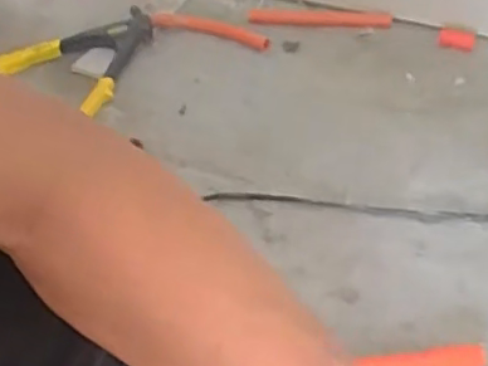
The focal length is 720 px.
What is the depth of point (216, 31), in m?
1.18
